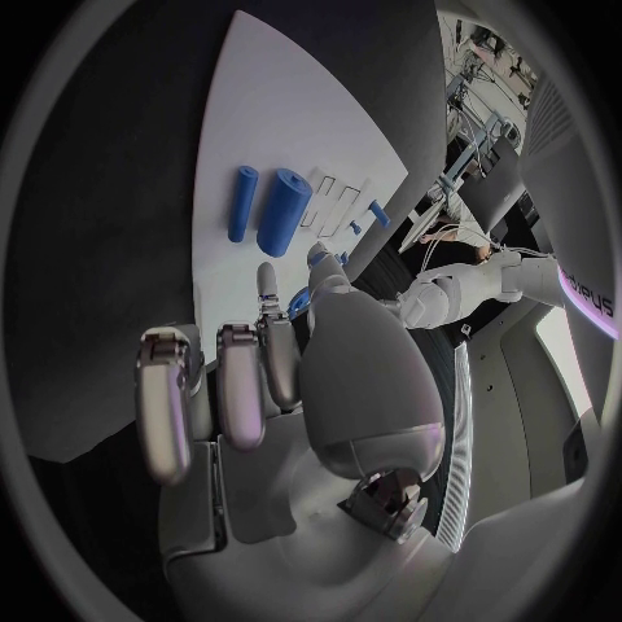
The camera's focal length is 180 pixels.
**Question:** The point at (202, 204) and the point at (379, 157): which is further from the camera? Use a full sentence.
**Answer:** Measured from the camera, the farther of the point at (202, 204) and the point at (379, 157) is the point at (379, 157).

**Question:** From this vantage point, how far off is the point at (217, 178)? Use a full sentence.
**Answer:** The distance from the camera to the point at (217, 178) is 0.097 metres.

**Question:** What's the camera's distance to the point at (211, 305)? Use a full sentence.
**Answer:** Relative to the camera, the point at (211, 305) sits at a depth of 0.193 metres.

